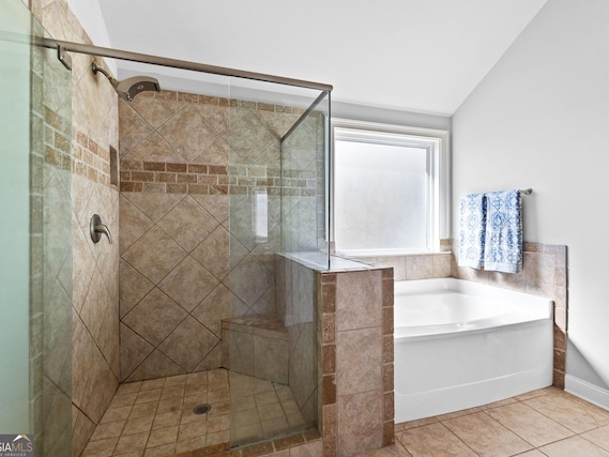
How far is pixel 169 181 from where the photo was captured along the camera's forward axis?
230 centimetres

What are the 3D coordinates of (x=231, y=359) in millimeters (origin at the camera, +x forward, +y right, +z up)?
(1584, -368, -660)

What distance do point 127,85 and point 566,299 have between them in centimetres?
289

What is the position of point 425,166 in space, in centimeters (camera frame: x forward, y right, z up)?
(312, 121, 62)

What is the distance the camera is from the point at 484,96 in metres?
2.69

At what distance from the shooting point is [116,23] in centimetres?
195

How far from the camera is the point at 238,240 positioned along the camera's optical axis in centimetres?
156

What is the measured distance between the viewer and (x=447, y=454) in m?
1.49

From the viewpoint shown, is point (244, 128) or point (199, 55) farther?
point (199, 55)

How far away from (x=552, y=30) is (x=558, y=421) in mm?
2501

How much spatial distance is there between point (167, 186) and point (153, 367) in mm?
1321

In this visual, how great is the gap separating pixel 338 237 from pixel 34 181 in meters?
2.12

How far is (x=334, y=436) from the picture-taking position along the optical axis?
4.74 feet

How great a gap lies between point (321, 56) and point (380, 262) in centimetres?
176

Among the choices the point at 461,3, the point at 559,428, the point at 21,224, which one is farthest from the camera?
the point at 461,3

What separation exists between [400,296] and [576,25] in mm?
2263

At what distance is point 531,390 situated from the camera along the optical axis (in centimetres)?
204

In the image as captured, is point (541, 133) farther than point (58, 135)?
Yes

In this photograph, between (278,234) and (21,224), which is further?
(278,234)

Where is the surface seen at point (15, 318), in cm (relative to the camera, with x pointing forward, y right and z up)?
(100, -91, -28)

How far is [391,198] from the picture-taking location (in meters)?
3.01

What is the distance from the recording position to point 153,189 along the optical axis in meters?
2.28

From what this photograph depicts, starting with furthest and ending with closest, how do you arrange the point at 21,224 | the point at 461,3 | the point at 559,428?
the point at 461,3 → the point at 559,428 → the point at 21,224
